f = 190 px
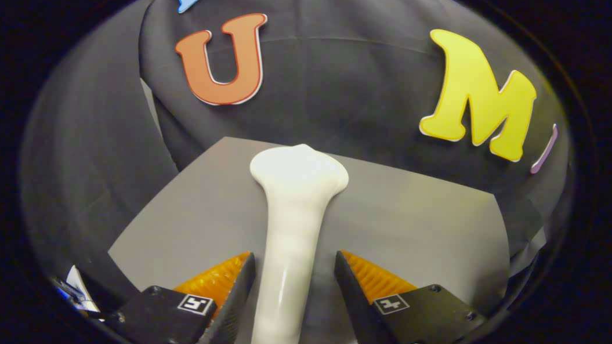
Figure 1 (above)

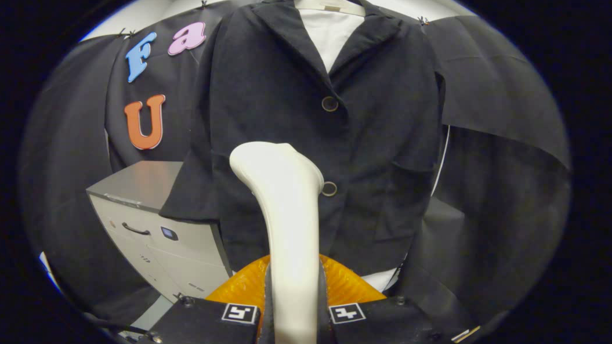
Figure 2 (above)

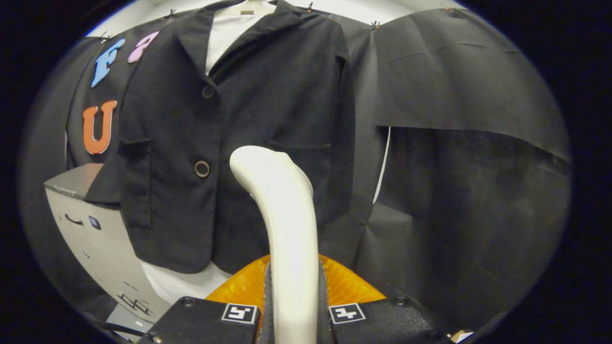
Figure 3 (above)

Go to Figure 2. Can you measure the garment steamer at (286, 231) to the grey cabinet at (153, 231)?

About 386mm apart.

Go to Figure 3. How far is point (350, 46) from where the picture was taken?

About 723mm.

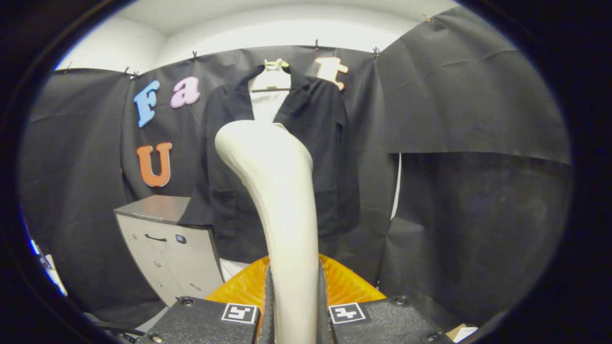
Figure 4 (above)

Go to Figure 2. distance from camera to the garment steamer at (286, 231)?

109mm from the camera.

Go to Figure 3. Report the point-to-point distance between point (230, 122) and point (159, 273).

334mm

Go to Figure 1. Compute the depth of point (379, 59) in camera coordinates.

The camera is 272mm from point (379, 59).

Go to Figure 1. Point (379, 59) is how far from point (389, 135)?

About 207mm, straight-line.

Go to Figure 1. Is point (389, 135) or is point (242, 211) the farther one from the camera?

That's point (389, 135).

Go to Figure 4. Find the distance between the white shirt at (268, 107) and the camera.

Maybe 482mm.

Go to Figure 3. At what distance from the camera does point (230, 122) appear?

225mm, roughly.

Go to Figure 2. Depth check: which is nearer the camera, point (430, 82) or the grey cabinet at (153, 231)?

Closer: point (430, 82)

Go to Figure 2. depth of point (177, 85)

Estimated at 552mm.

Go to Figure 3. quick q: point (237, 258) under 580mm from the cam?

yes

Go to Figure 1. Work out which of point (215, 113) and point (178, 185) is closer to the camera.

Point (178, 185) is closest.

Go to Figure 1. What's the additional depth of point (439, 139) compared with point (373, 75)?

That's about 80mm.

